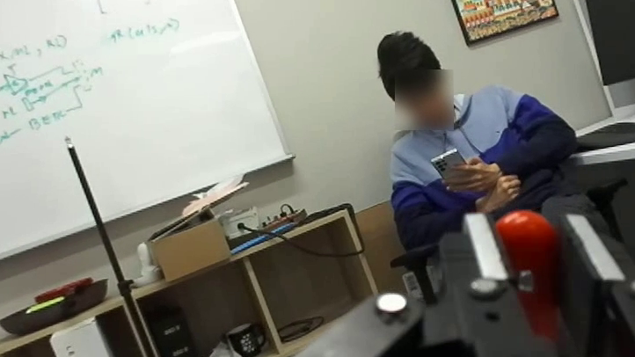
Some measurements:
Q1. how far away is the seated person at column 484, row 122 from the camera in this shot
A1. 191.0 centimeters

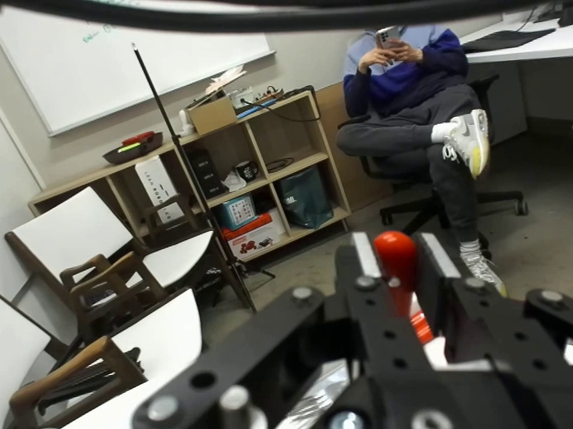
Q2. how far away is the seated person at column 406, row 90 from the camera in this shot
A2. 189.3 centimeters

